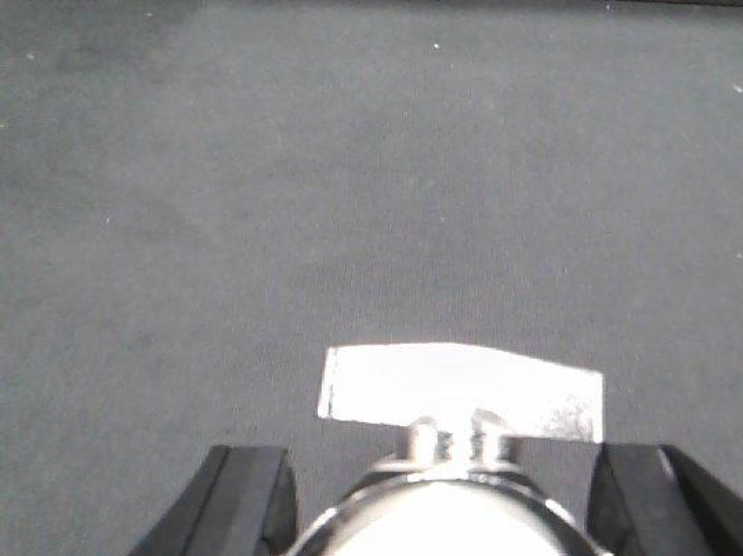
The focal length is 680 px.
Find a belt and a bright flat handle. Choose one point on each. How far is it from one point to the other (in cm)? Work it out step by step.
Belt: pixel (416, 181), depth ≈ 58.2 cm
Bright flat handle: pixel (463, 391), depth ≈ 13.9 cm
Difference in the image plane ≈ 12.8 cm
Depth difference = 58.2 - 13.9 = 44.3 cm
Distance = sqrt(difference in the image plane^2 + depth difference^2) = sqrt(12.8^2 + 44.3^2) = 46.1 cm
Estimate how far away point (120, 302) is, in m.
0.473
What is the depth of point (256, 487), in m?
0.099
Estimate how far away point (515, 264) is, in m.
0.512
